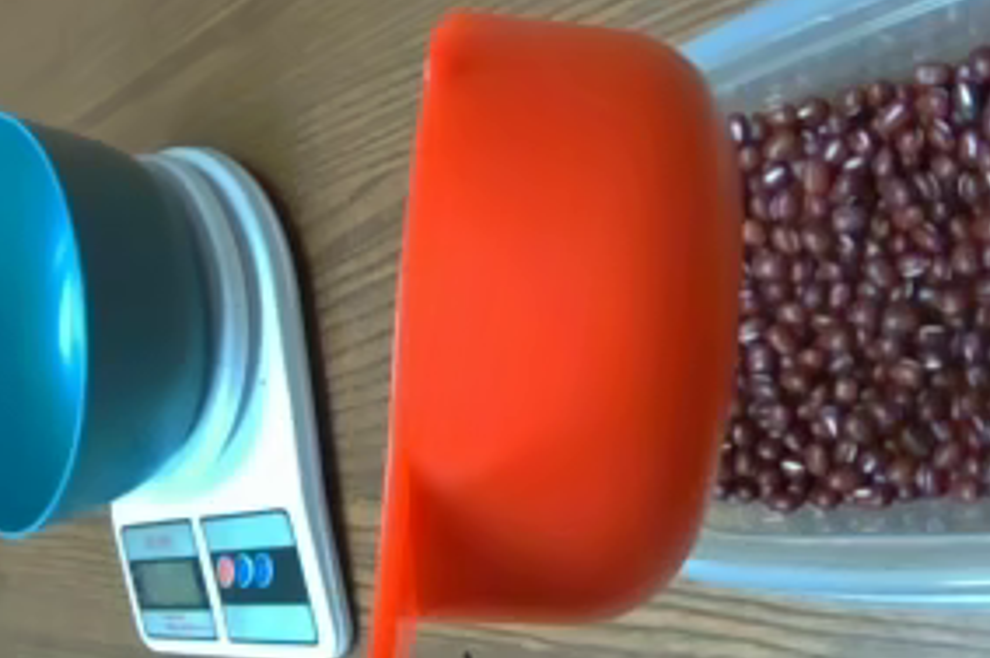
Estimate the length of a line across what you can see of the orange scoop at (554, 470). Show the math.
True span: about 2.6 cm
Edge pixels: (391, 456), (708, 484)
Span in the image = sqrt((708 - 391)^2 + (484 - 456)^2) = 318 px
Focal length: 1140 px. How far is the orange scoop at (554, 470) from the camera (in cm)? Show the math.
Depth = focal length * true span / span in the image = 1140 * 2.6 / 318 = 9.3 cm
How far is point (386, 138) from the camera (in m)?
0.422
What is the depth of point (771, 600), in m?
0.312
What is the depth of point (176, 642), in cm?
52.0
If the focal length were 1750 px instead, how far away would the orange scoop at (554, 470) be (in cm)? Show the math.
Depth = focal length * true span / span in the image = 1750 * 2.6 / 318 = 14.3 cm
